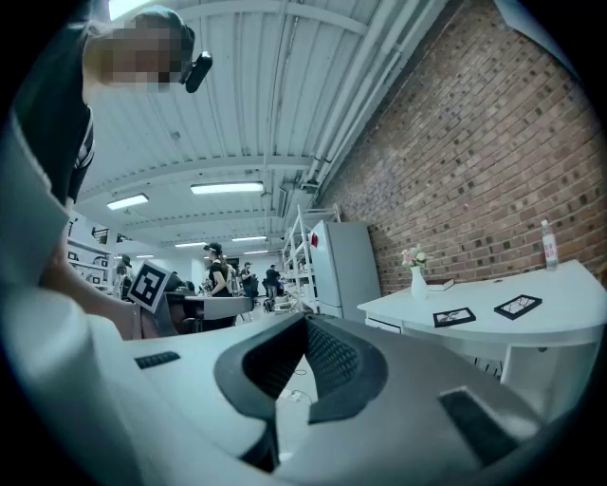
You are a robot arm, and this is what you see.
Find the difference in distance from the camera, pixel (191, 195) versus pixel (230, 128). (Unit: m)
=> Depth difference is 1.10 meters.
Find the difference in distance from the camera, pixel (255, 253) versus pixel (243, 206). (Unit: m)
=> Depth difference is 1.12 meters.
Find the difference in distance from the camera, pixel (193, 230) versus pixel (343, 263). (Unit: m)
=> Depth difference is 2.67 meters.
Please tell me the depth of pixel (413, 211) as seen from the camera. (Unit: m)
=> About 1.02 meters from the camera.
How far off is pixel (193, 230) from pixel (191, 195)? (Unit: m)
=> The distance is about 1.89 meters.
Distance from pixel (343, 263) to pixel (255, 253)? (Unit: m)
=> I'd say 3.88 meters.
